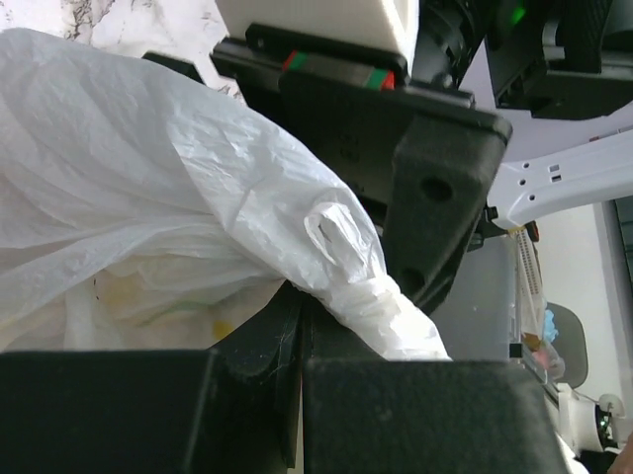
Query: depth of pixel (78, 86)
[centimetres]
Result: Roughly 11.2 centimetres.
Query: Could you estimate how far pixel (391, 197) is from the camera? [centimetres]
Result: 9.9 centimetres from the camera.
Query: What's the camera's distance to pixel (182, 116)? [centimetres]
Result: Maybe 10.4 centimetres.
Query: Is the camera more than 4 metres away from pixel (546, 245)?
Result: no
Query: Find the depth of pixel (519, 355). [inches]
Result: Roughly 30.6 inches from the viewpoint.
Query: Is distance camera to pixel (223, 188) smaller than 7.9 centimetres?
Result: no
